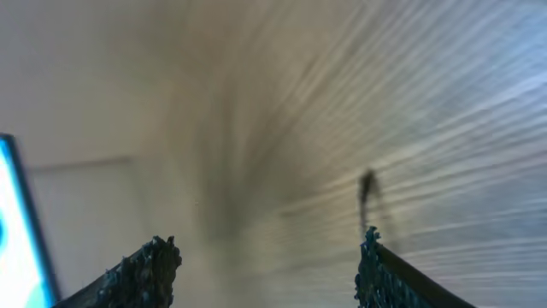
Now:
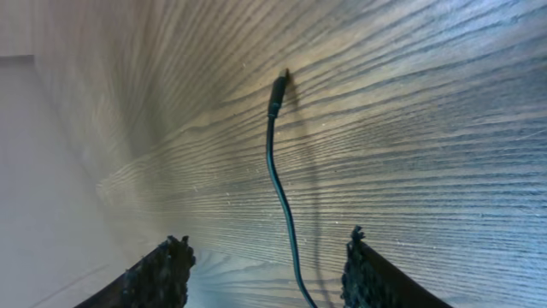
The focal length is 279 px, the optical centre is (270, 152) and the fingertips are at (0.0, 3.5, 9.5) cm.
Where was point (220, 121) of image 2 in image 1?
[311, 205]
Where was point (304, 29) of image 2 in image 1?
[381, 143]
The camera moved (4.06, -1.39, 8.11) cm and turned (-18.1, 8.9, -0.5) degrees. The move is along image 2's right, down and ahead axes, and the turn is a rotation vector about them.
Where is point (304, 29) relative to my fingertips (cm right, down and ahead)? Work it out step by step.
Match in image 1: (381, 143)
Lens distortion: small
Without the rotation = (381, 143) rotated by (18.1, -8.9, 0.5) degrees = (339, 54)
Shift in x = 339 - 304 = 35 px
Pixels from centre = 339 - 270 = 69 px
Depth = (focal length × move right - pixels from centre × move ahead) / shift = (279 × 4.06 - 69 × 8.11) / 35 = (1132.74 - 559.59) / 35 = 573.15 / 35 = 16.4 cm
Right of the camera = (x - centre x) × depth / focal length = (304 - 270) × 16.4 / 279 = 2.0 cm
Down from the camera = (y - centre y) × depth / focal length = (29 - 152) × 16.4 / 279 = -7.2 cm
From the fingertips = (right, down, depth) - fingertips = (2.0, -7.2, 16.4) - (0.0, 3.5, 9.5) = (2.0, -10.7, 6.9) cm
Between the fingers? no
